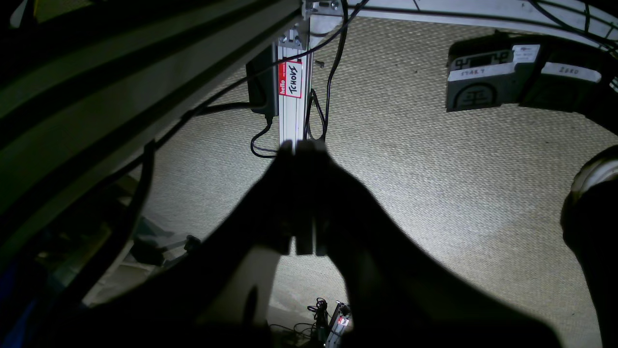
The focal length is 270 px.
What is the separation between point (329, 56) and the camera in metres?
0.483
